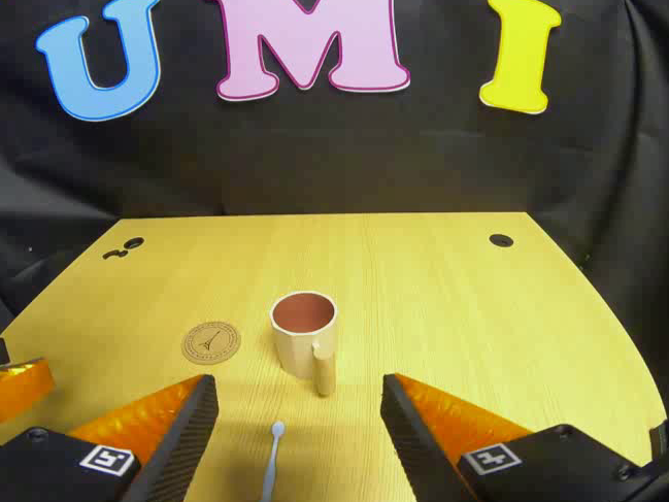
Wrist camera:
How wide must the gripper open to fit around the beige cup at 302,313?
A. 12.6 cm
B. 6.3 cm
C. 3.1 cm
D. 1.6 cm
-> B
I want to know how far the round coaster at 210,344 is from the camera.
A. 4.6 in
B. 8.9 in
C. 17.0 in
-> C
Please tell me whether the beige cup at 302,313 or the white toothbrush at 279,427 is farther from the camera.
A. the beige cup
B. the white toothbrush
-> A
